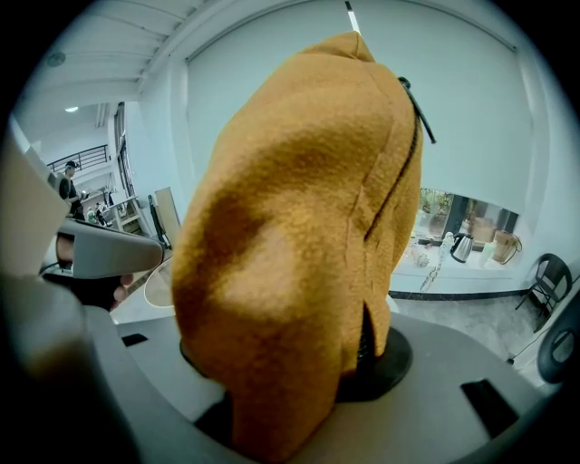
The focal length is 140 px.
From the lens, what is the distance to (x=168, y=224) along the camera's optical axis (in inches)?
66.46

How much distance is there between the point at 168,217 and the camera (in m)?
1.61

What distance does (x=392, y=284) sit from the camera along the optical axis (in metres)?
0.90

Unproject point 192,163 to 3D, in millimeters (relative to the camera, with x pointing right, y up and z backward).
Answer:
(-1161, 794, -1283)

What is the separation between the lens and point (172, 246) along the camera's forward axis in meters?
1.91

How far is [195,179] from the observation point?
4.474 feet

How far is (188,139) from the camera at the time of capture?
115.3 centimetres

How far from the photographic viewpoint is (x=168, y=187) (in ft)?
4.43

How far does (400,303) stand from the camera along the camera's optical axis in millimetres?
916

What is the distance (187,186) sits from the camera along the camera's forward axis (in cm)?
129.3
